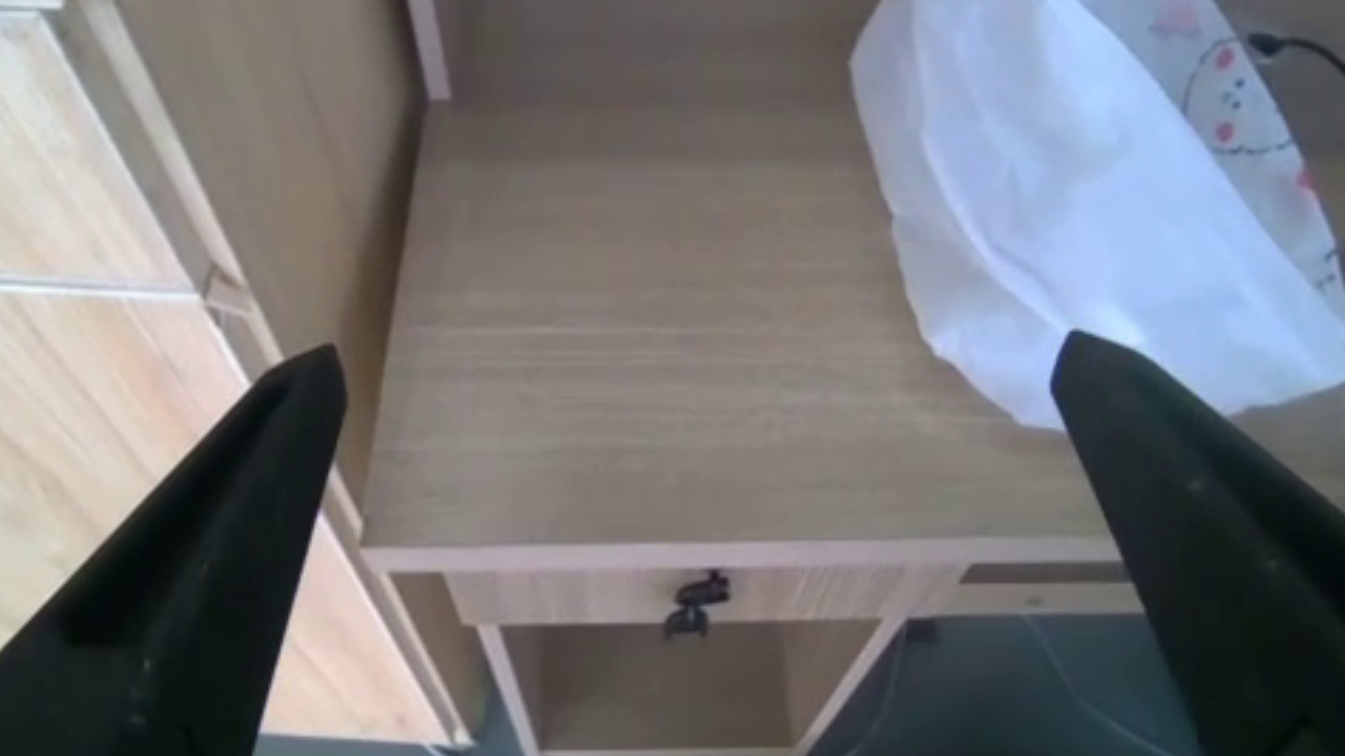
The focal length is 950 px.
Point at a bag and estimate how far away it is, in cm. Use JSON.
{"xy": [1102, 199], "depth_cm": 41.1}
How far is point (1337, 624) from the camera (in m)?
0.080
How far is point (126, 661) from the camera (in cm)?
8.0
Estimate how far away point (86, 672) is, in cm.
7.9
